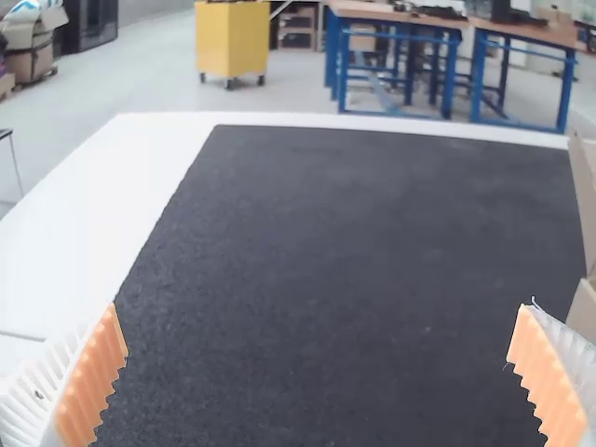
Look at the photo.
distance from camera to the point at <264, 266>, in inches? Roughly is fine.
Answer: 20 inches
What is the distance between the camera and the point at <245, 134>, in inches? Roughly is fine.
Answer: 35 inches
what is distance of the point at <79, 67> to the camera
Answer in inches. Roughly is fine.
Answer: 219 inches
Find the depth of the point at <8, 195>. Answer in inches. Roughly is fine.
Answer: 91 inches
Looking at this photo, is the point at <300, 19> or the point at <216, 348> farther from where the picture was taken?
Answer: the point at <300, 19>
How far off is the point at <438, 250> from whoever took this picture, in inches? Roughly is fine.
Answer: 22 inches
